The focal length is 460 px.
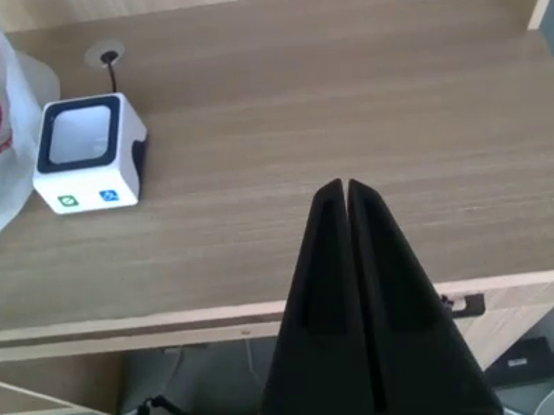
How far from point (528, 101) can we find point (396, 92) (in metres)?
0.151

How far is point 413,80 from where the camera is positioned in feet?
1.763

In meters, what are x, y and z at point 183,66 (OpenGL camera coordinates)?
(-0.118, 0.181, -0.595)

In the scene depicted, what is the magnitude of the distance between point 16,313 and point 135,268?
0.122 meters

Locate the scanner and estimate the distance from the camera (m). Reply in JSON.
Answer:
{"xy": [90, 151], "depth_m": 0.471}

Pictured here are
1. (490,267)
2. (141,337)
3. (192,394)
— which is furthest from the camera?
(192,394)

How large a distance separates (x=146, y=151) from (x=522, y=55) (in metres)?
0.467

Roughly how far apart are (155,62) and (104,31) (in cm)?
11.3

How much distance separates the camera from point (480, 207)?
0.443m

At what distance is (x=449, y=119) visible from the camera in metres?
0.502

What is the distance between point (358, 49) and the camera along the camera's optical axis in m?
0.575

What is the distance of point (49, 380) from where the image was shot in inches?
34.97

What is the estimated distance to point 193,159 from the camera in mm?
508

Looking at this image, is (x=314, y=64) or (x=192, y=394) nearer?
(x=314, y=64)

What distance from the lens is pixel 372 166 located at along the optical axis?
0.478 metres

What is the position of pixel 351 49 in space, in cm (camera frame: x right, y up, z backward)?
(9.6, 20.1, -57.6)

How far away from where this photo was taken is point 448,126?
1.631ft

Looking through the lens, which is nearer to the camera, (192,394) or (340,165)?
(340,165)
